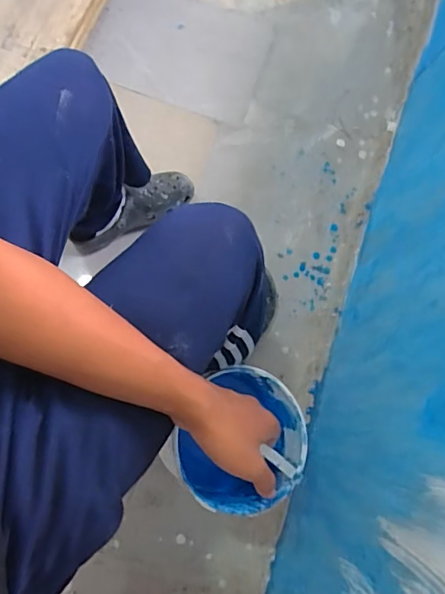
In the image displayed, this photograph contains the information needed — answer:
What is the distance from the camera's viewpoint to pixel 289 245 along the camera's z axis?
3.382ft

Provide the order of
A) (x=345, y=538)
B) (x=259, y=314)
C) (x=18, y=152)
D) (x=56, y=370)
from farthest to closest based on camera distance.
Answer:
(x=345, y=538) > (x=259, y=314) > (x=18, y=152) > (x=56, y=370)

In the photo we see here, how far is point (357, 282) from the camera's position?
1.004 metres

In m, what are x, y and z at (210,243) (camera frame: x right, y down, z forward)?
(-0.014, -0.057, 0.486)

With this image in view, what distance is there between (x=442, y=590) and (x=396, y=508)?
0.118 meters

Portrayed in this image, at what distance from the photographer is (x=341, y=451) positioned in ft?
2.628

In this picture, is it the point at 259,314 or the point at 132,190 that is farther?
the point at 132,190

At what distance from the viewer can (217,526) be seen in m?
0.937

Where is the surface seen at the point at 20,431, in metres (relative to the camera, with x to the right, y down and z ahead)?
(-0.172, 0.113, 0.402)

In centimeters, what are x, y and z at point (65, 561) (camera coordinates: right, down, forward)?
(-13.1, 21.4, 40.3)

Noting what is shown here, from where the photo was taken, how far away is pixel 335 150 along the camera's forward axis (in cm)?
109.3

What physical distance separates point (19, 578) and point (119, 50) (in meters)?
1.041

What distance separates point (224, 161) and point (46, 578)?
83.7 cm

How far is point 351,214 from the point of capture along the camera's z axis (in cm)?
106.6

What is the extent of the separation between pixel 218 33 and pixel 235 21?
5.5cm

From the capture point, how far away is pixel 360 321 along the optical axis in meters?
0.925

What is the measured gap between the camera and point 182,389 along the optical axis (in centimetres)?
41.9

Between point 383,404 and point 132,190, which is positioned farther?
point 132,190

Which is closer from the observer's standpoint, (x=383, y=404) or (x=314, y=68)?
(x=383, y=404)

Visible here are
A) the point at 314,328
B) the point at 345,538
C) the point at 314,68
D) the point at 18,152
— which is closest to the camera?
the point at 18,152

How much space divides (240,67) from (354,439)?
80.5 cm

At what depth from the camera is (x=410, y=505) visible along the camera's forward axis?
1.969 feet

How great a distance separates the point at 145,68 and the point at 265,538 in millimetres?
997
